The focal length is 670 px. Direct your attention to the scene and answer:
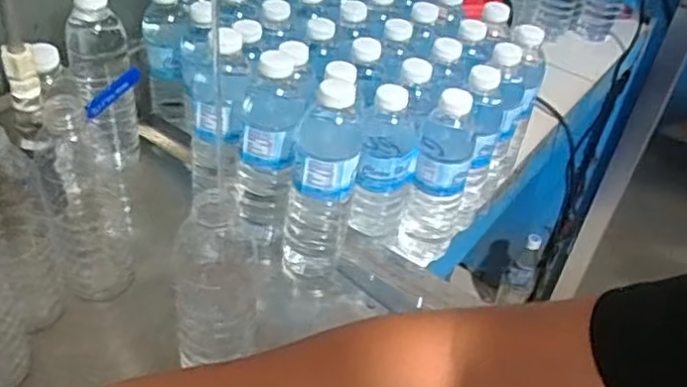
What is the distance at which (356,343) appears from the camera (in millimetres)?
398

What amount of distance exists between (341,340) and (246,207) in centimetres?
30.7

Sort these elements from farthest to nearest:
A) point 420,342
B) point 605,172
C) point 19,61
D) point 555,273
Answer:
point 555,273, point 605,172, point 19,61, point 420,342

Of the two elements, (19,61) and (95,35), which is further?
(95,35)

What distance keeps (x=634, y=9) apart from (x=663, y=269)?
45.87 inches

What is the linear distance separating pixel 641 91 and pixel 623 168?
0.214 meters

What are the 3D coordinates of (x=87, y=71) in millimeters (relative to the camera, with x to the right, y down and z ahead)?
(-275, -131, 719)

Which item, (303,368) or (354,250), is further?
(354,250)

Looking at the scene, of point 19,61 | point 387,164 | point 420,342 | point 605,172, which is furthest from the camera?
point 605,172

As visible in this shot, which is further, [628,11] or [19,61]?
[628,11]

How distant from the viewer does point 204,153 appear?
2.190 ft

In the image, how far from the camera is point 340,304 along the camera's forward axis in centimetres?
65.5

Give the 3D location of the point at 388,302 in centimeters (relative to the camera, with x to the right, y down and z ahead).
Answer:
(4.5, 10.7, 66.0)

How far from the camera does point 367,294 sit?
667mm

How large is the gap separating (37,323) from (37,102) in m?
0.199

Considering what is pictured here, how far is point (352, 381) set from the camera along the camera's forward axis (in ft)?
1.281

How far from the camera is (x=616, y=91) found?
136.6 cm

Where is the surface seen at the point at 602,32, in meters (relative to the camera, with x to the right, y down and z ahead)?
(0.468, -0.292, 1.209)

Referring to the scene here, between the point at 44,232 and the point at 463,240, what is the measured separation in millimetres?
474

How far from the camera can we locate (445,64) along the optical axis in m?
0.738

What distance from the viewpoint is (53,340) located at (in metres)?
0.601

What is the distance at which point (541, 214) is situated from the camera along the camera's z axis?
5.349 ft

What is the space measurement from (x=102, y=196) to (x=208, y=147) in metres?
0.172
